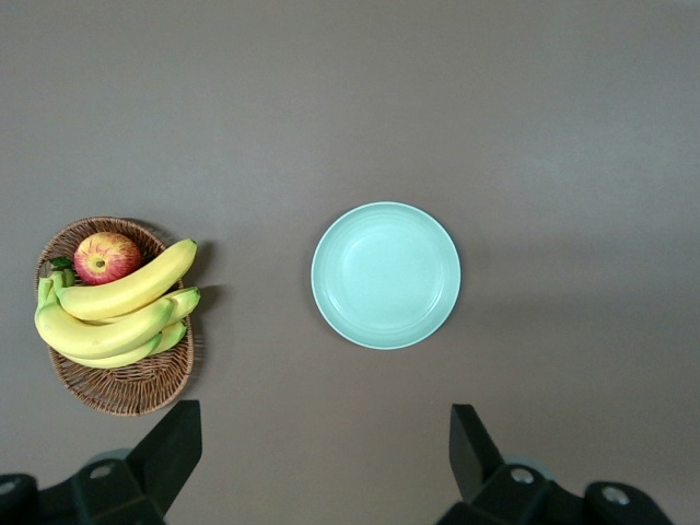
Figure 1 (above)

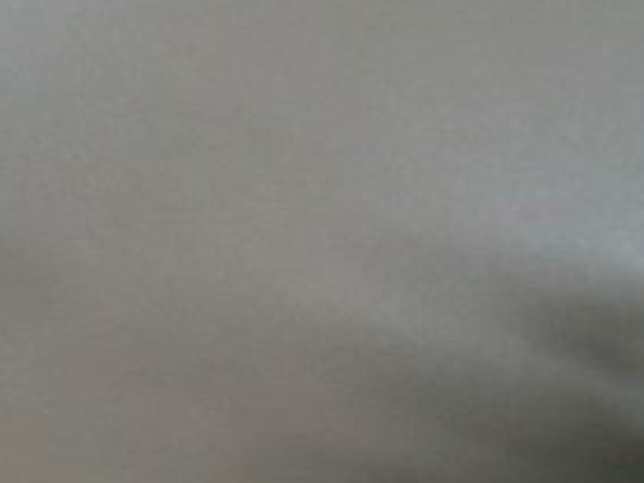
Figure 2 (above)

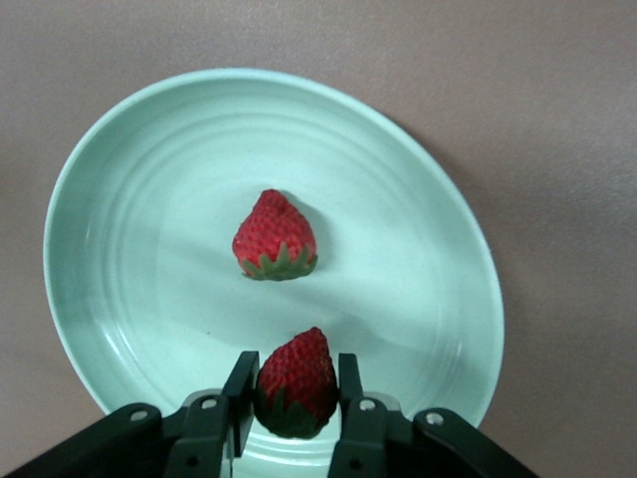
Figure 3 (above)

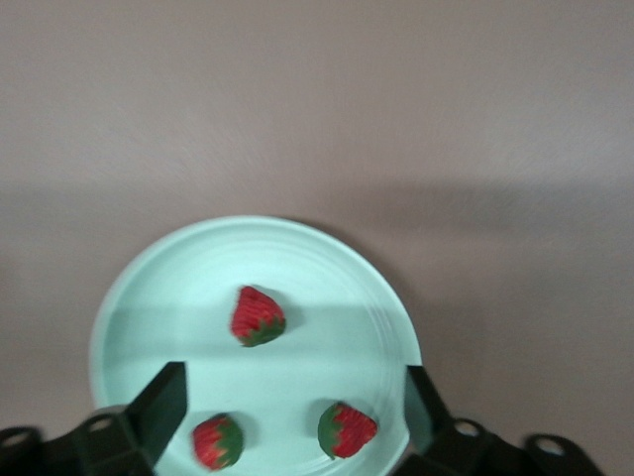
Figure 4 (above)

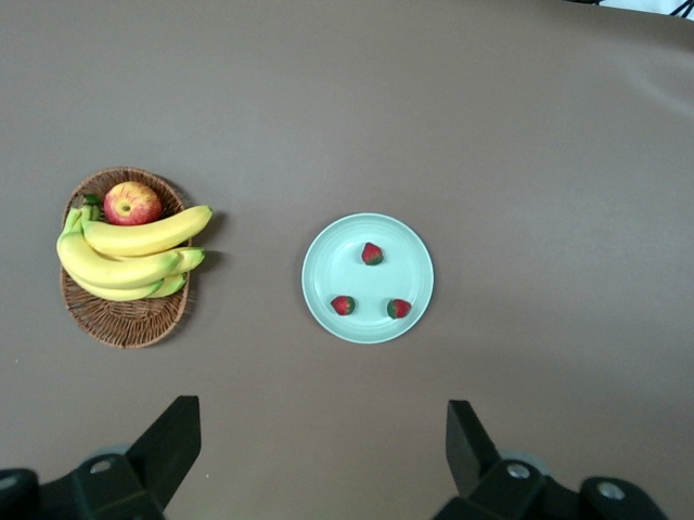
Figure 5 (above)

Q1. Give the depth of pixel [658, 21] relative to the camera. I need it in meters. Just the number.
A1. 0.606

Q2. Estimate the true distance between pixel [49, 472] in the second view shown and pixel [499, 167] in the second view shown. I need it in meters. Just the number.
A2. 0.261

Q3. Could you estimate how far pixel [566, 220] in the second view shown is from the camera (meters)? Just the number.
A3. 0.441

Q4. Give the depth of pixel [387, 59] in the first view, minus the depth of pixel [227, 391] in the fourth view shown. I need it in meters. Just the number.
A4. 0.295

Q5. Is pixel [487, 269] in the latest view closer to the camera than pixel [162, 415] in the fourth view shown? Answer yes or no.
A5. No

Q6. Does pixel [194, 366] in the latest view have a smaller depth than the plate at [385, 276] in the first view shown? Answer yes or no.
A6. No

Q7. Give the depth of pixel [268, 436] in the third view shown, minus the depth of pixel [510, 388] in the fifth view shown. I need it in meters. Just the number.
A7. -0.470

